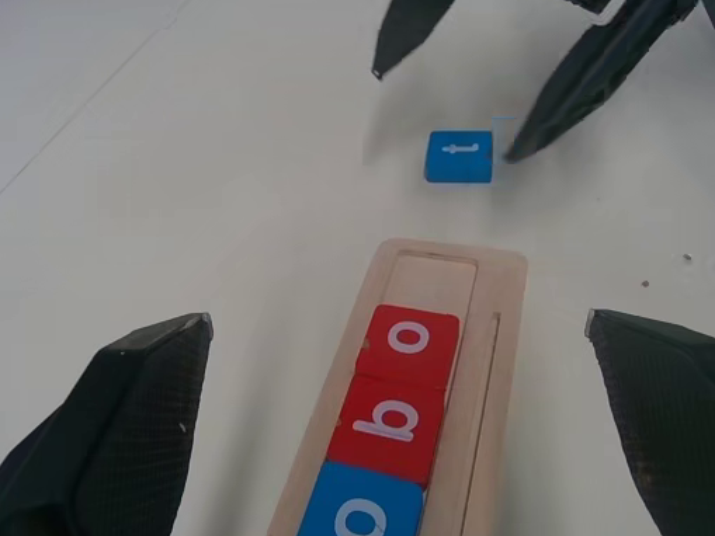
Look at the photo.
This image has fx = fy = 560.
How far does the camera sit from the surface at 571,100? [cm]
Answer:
19.6
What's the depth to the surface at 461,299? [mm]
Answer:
181
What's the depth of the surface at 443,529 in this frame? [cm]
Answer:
13.0
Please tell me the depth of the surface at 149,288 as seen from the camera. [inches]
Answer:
9.3
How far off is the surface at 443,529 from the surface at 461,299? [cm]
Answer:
7.4
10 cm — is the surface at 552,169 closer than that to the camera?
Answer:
nope
